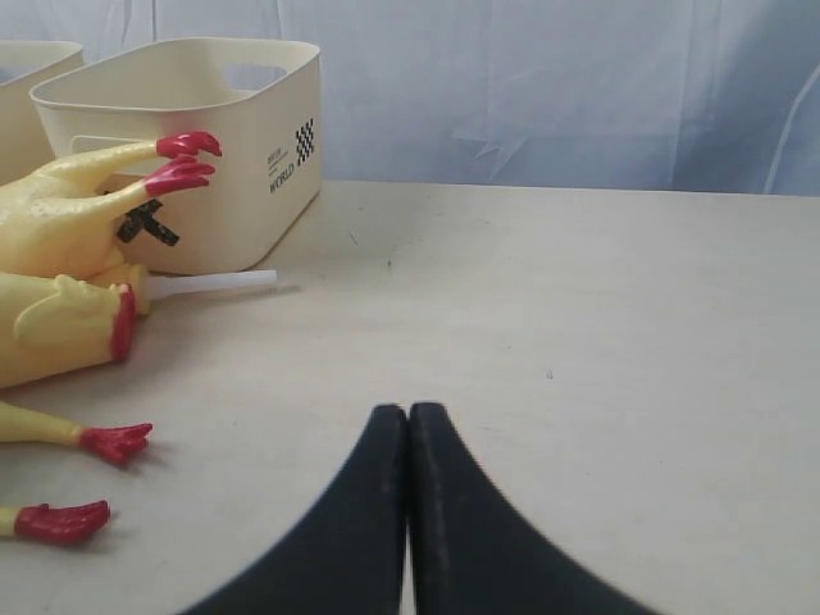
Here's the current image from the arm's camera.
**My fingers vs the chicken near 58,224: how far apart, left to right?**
left by 22.2 cm

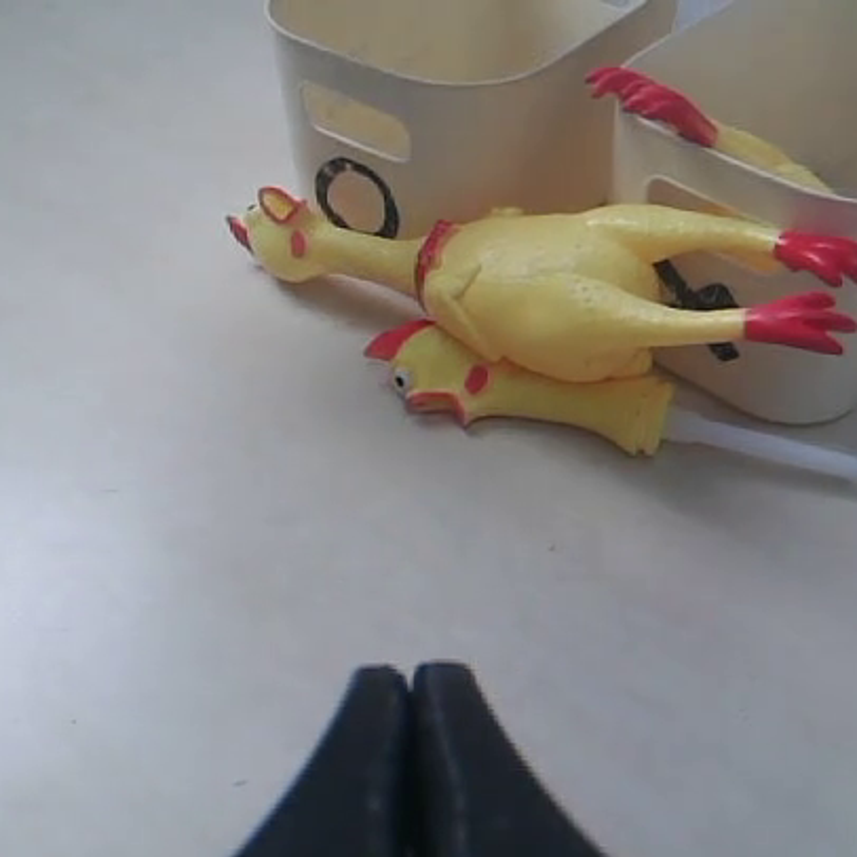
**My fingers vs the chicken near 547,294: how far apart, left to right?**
right by 6.9 cm

